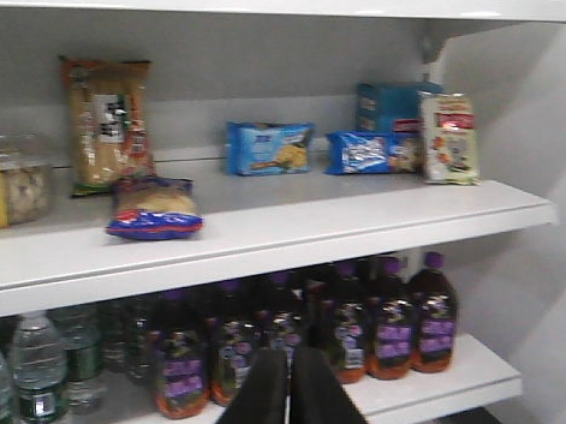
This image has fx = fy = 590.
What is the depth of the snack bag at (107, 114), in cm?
86.4
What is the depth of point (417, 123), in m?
1.050
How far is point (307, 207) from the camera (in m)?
0.866
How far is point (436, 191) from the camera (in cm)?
95.0
